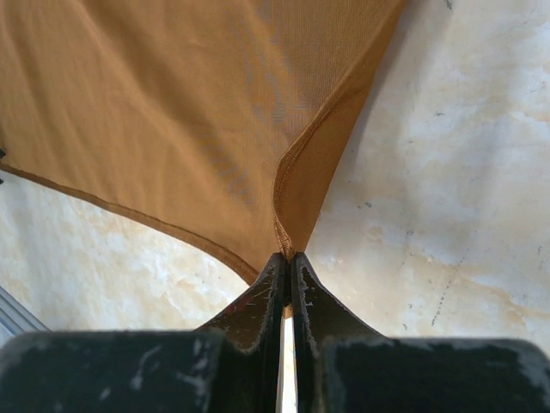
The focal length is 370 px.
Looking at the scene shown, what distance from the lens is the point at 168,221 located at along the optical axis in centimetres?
26.8

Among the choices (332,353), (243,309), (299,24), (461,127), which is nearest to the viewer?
(332,353)

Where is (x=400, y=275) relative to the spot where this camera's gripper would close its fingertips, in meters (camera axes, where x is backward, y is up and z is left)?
(-0.018, -0.010, -0.051)

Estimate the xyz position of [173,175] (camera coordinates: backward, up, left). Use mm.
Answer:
(-251, 21, 67)

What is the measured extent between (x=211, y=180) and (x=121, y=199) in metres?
0.112

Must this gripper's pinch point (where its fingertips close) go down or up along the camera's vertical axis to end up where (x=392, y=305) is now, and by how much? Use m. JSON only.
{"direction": "down", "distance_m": 0.026}

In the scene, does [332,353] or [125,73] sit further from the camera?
[125,73]

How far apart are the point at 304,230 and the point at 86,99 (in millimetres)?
219

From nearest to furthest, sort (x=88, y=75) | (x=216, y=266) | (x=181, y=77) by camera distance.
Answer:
(x=181, y=77) → (x=216, y=266) → (x=88, y=75)

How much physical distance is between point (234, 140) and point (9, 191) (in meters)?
0.371

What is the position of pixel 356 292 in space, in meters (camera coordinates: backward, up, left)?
(-0.184, -0.043, -0.041)

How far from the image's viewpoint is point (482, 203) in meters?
0.137

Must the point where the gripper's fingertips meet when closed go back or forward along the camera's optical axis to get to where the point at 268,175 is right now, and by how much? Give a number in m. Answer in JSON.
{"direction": "forward", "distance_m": 0.050}

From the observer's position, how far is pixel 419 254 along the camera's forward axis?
158mm

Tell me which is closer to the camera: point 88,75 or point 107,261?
point 88,75

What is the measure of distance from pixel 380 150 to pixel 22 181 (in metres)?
0.408

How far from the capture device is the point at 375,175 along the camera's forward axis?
6.38 inches

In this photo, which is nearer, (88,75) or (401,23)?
(401,23)

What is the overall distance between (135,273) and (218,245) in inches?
4.47

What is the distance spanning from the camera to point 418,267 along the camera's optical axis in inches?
6.31

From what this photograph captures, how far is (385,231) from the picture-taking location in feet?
0.545

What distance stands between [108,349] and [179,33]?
218 mm

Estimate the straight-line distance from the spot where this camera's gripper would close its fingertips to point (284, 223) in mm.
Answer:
18

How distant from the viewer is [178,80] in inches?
8.91

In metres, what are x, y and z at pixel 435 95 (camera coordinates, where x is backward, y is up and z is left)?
(-0.139, 0.043, -0.062)

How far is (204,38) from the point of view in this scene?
0.672ft

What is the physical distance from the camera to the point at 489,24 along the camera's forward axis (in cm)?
12.3
